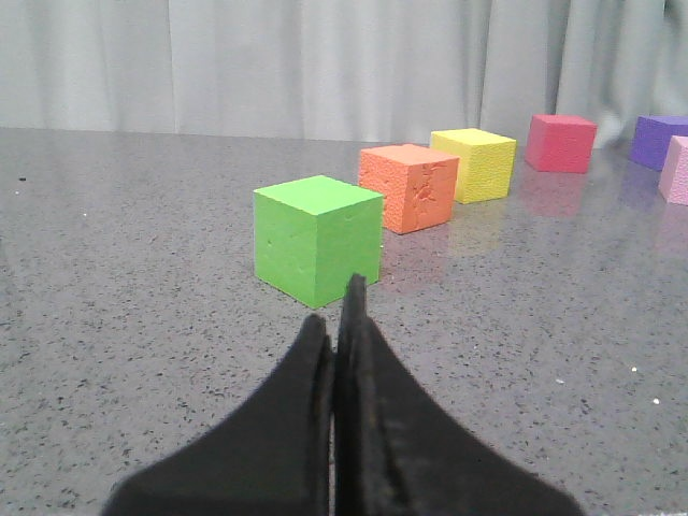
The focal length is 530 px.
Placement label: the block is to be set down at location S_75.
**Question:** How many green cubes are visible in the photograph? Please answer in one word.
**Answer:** One

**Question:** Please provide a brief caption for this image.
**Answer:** Colourful blocks on a speckled surface

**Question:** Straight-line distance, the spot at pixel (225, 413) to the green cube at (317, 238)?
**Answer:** distance from the spot at pixel (225, 413) to the green cube at (317, 238) is roughly 11.0 centimetres

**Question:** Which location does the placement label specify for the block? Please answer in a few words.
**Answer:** Location S_75

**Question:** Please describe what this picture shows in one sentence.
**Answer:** Several brightly coloured blocks rest on a speckled grey surface in front of a pale curtain, with a dark, pointed gripper in the foreground.

